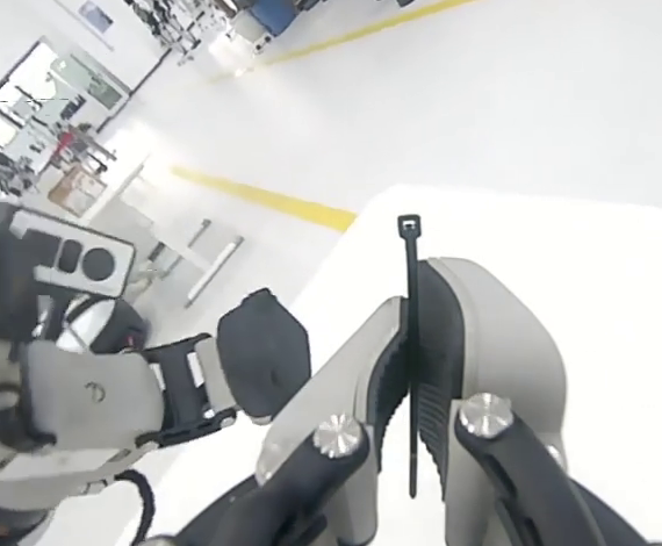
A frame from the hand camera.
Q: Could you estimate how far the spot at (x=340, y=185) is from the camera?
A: 2.490 m.
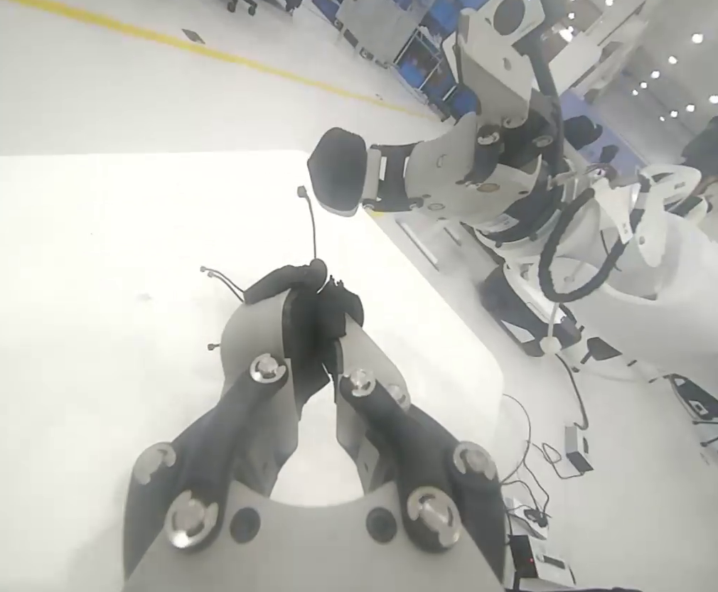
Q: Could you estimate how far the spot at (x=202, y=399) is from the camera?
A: 0.260 m.
